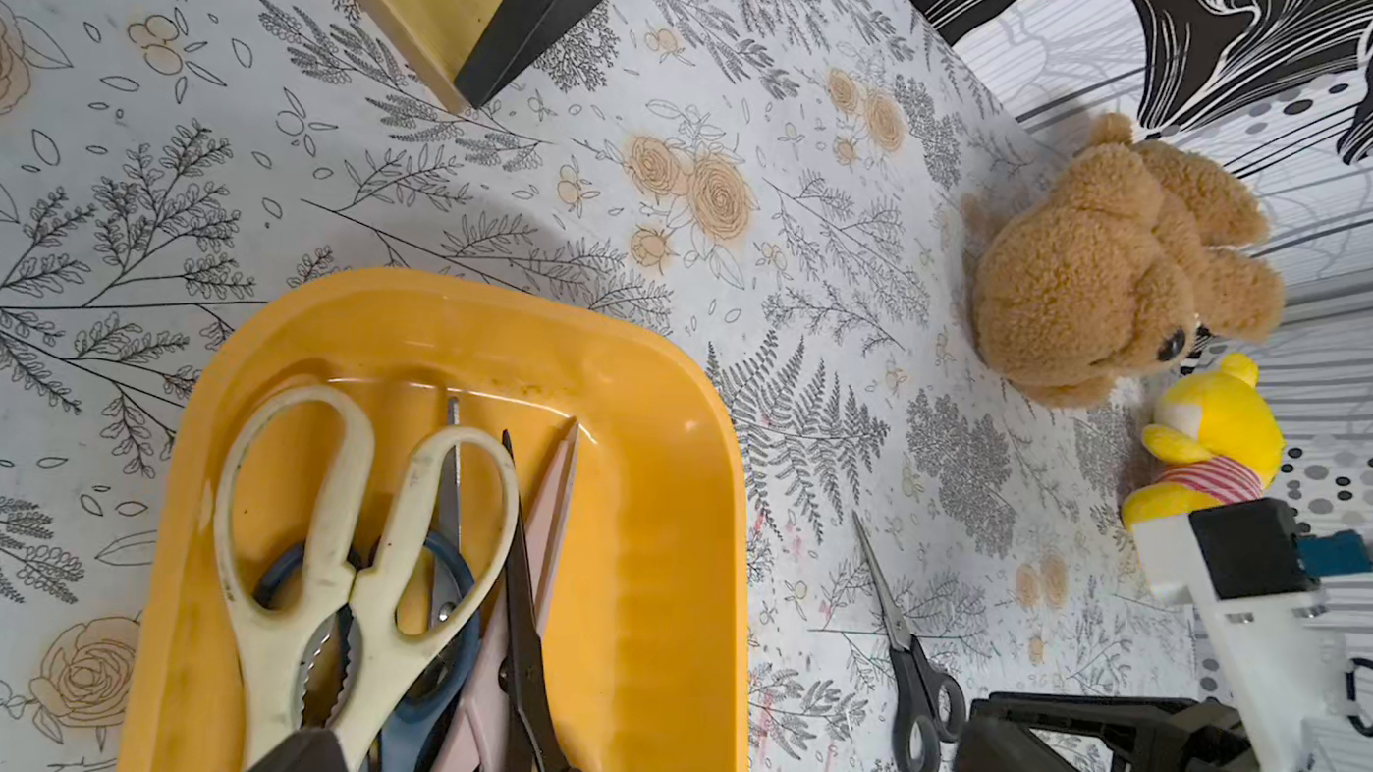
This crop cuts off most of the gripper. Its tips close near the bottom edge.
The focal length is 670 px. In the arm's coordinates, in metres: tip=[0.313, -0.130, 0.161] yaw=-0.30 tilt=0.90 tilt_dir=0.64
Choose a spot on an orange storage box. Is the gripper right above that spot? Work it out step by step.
Orange storage box: at (407, 336)
Where the gripper would land: (389, 646)
Offset right in the image: about -0.002 m
Offset up in the image: about 0.085 m
Image right, in the arm's axes = (cos(yaw), sin(yaw)) = (cos(-0.30), sin(-0.30)) = (0.955, -0.296)
Image up, in the arm's axes = (-sin(yaw), cos(yaw)) = (0.296, 0.955)
Move = offset right * image right + offset up * image up = -0.002 * (0.955, -0.296) + 0.085 * (0.296, 0.955) = (0.023, 0.082) m
Target = tip + move = (0.313, -0.130) + (0.023, 0.082) = (0.336, -0.048) m
Length of the move = sqrt(0.023^2 + 0.082^2) = 0.085 m
Lined up (within 0.02 m)? 0.085 >= 0.02, so no
